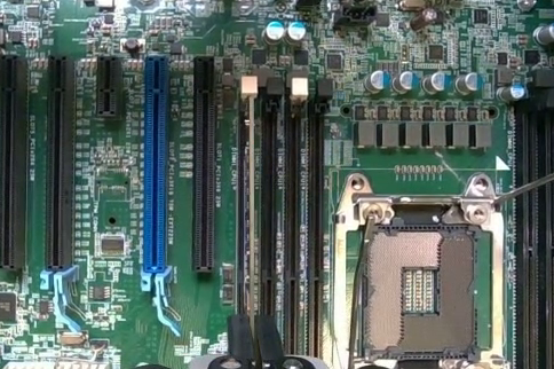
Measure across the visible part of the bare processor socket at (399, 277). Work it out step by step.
Real size ≈ 7.7 cm
Edge pixels: (334, 277), (504, 277)
Apparent size = 504 − 334 = 170 px
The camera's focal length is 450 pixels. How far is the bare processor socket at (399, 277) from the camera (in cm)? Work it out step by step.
Depth = focal length × real size / apparent size = 450 × 7.7 / 170 = 20.4 cm
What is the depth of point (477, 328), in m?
0.20
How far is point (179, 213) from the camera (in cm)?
19.7
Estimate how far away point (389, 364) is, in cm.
19.6
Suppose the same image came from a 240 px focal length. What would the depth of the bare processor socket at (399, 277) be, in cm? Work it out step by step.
Depth = focal length × real size / apparent size = 240 × 7.7 / 170 = 10.9 cm
